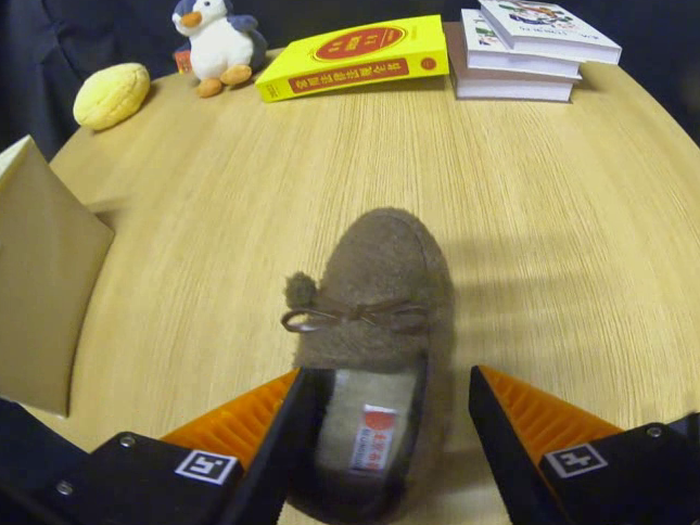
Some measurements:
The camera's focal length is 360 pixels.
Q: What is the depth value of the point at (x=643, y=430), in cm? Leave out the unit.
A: 6
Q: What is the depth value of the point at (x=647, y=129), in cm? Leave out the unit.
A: 30
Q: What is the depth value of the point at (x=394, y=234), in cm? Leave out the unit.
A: 22
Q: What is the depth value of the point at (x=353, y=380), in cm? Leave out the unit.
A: 15
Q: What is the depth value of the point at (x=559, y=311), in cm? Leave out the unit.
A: 22
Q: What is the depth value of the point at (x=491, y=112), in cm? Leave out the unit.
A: 36
